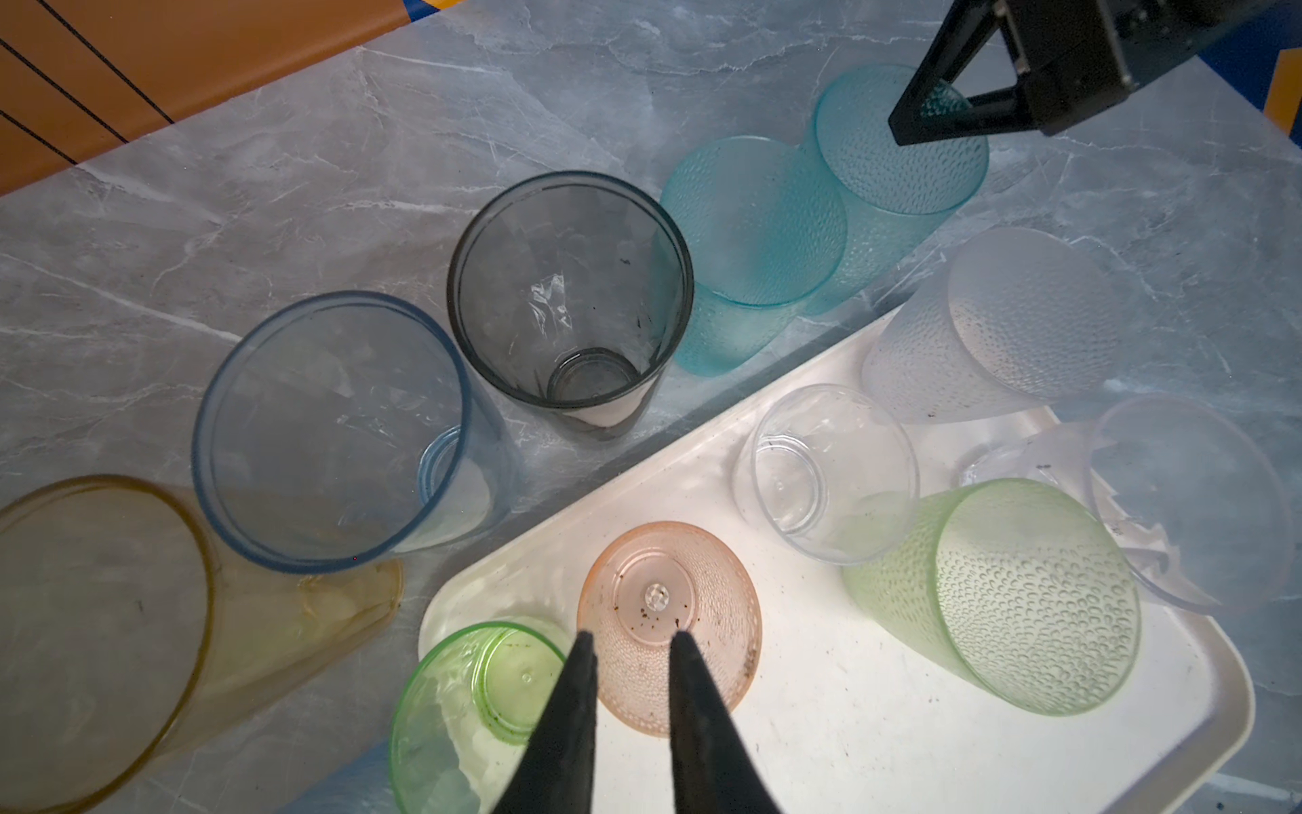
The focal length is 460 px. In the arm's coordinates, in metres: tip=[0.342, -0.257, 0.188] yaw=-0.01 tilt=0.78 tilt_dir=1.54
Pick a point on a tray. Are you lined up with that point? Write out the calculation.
Tray: at (865, 730)
Spot straight below the gripper: (624, 597)
Error right in the picture ≈ 0.129 m
Error up in the picture ≈ -0.063 m
Picture right, in the arm's axes = (cos(yaw), sin(yaw)) = (cos(-0.01), sin(-0.01)) = (1.000, -0.010)
Picture up, in the arm's axes = (-sin(yaw), cos(yaw)) = (0.010, 1.000)
Move = error right × picture right + error up × picture up = 0.129 × (1.000, -0.010) + (-0.063) × (0.010, 1.000) = (0.128, -0.064) m
Target = tip + move = (0.342, -0.257) + (0.128, -0.064) = (0.470, -0.321) m
Length of the move = √(0.128² + (-0.064)²) = 0.143 m
Lined up (within 0.02 m)? 0.143 ≥ 0.02, so no
